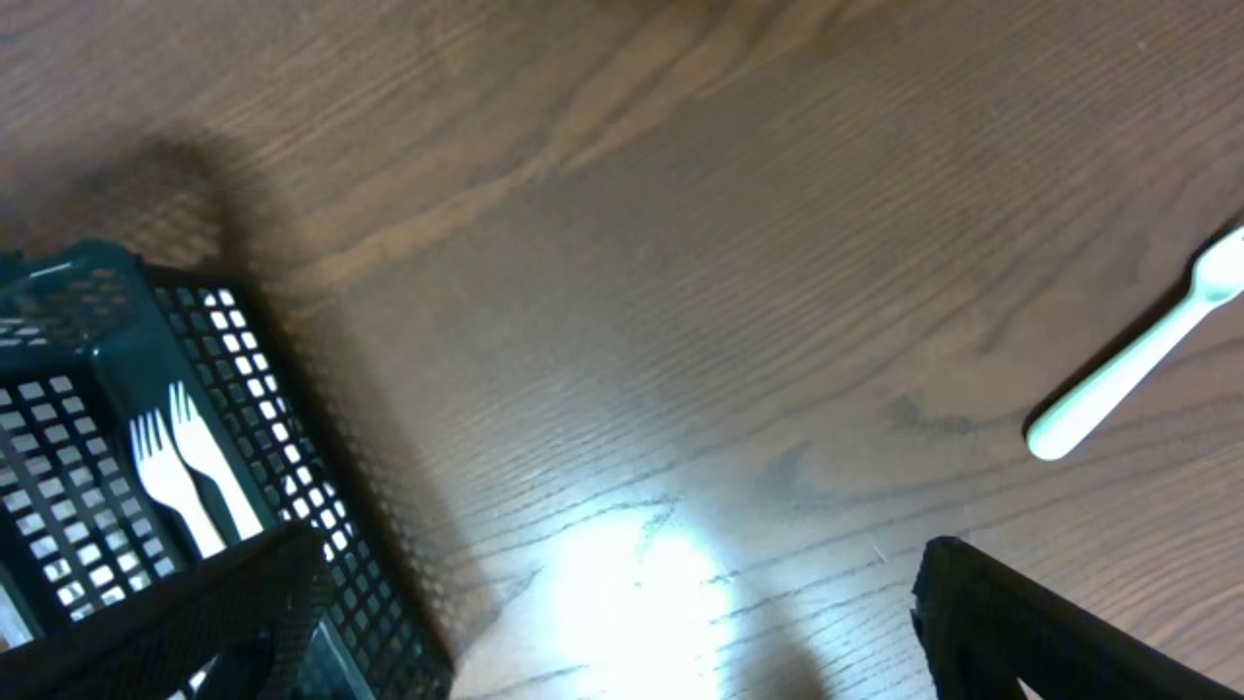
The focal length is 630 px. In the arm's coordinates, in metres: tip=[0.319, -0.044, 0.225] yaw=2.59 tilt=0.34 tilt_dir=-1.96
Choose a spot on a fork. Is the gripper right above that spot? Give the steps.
Fork: pixel (166, 479)
Where the gripper would land: (644, 372)
Gap right in the image: about -0.261 m
Gap up in the image: about -0.061 m
Image right, in the arm's axes = (cos(yaw), sin(yaw)) = (cos(2.59), sin(2.59)) = (-0.852, 0.524)
Image up, in the arm's axes = (-sin(yaw), cos(yaw)) = (-0.524, -0.852)
Move = gap right * image right + gap up * image up = -0.261 * (-0.852, 0.524) + (-0.061) * (-0.524, -0.852) = (0.254, -0.085) m
New position = tip + move = (0.319, -0.044) + (0.254, -0.085) = (0.573, -0.129) m
Distance to move = sqrt(0.254^2 + (-0.085)^2) = 0.268 m
Lined up (within 0.02 m)? 0.268 >= 0.02, so no
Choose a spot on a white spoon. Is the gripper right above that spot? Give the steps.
White spoon: pixel (1081, 409)
Where the gripper would land: (644, 372)
Gap right in the image: about 0.220 m
Gap up in the image: about -0.015 m
Image right, in the arm's axes = (cos(yaw), sin(yaw)) = (cos(2.59), sin(2.59)) = (-0.852, 0.524)
Image up, in the arm's axes = (-sin(yaw), cos(yaw)) = (-0.524, -0.852)
Move = gap right * image right + gap up * image up = 0.220 * (-0.852, 0.524) + (-0.015) * (-0.524, -0.852) = (-0.180, 0.128) m
New position = tip + move = (0.319, -0.044) + (-0.180, 0.128) = (0.139, 0.084) m
Distance to move = sqrt((-0.180)^2 + 0.128^2) = 0.221 m
Lined up (within 0.02 m)? 0.221 >= 0.02, so no
